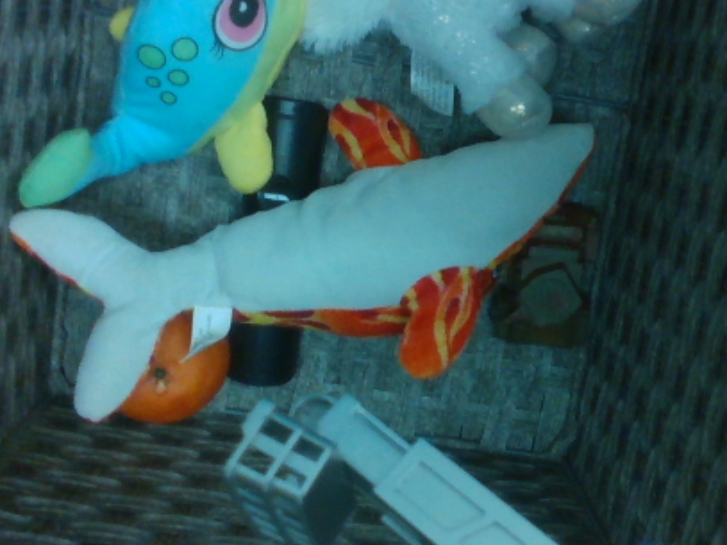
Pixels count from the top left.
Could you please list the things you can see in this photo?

I can see a plush sea animal with a pale underside and orange-patterned fins, a blue and yellow plush toy, part of a fluffy white plush, an orange fruit, a black cylindrical object, a grey plastic-looking object and a brownish object.

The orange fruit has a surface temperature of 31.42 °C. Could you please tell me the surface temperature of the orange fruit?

31.42 °C

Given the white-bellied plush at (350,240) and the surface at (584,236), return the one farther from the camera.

the surface at (584,236)

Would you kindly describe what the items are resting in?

They are resting in a dark, woven wicker-style container.

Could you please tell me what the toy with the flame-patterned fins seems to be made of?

It seems to be made of soft plush fabric.

